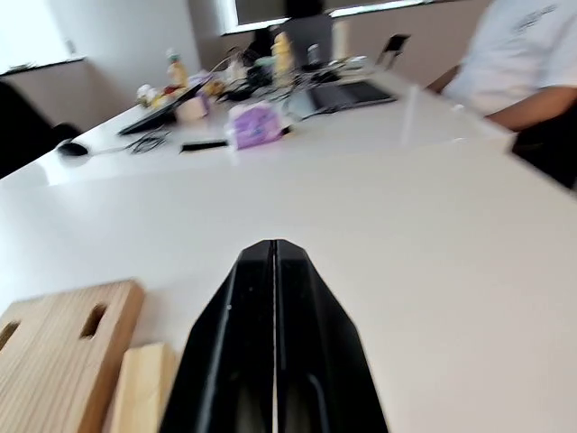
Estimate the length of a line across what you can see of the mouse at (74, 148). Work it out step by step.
Real size ≈ 8.7 cm
Opposite edges: (56, 148), (87, 148)
Apparent size = 87 − 56 = 31 px
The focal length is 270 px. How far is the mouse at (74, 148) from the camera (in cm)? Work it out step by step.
Distance from the camera = focal length × real size ÷ apparent size = 270 × 8.7 ÷ 31 = 75.8 cm
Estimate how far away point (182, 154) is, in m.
0.668
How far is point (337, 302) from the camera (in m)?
0.069
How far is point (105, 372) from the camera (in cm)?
22.3
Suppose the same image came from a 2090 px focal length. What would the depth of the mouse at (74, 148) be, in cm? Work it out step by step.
Distance from the camera = focal length × real size ÷ apparent size = 2090 × 8.7 ÷ 31 = 586.5 cm
